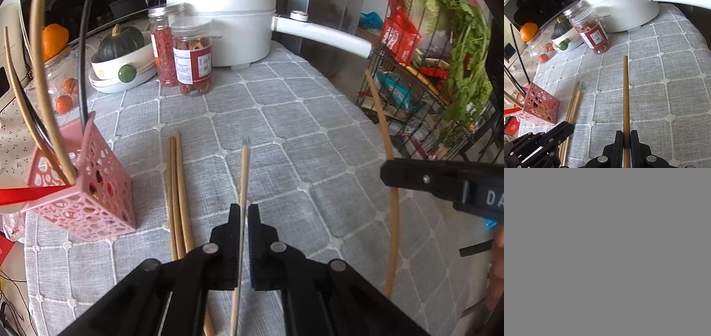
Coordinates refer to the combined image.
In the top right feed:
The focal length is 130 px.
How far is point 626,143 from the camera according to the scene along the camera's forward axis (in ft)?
0.329

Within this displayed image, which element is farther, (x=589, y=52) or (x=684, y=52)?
(x=589, y=52)

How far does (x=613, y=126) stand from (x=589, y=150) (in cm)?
6.3

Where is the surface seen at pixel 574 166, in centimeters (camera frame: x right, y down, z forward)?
(-6.7, 14.8, 19.6)

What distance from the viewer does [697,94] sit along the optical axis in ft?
0.553

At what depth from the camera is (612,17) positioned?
304mm

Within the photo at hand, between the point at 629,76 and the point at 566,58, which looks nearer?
the point at 629,76

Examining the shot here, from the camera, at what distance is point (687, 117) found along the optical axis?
157 millimetres

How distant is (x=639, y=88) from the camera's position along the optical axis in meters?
0.228

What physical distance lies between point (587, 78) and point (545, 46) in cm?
32.0

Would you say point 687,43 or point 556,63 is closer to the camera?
point 687,43

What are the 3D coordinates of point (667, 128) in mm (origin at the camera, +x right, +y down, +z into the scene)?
(88, 64, 164)

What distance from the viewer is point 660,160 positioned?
0.062 m

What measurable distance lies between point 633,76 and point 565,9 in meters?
0.260

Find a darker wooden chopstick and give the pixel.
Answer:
(626, 91)

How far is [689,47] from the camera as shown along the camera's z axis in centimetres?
22.4

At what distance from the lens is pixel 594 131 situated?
22.0 centimetres

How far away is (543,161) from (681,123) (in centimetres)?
19.1
